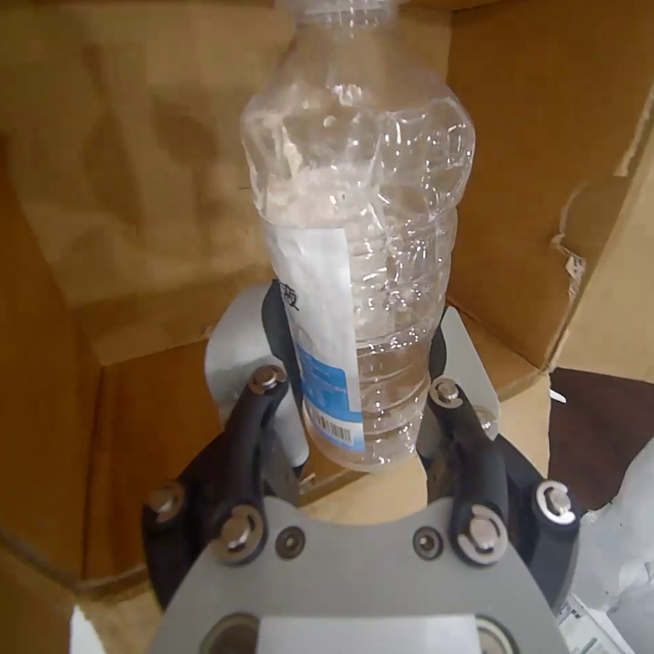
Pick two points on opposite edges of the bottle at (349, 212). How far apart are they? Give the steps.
Actual size ≈ 5.5 cm
Edges: (258, 212), (457, 212)
Size in pixels = 457 - 258 = 199 px
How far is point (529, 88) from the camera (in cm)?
18.9
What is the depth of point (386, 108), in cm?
7.0
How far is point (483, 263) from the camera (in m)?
0.26
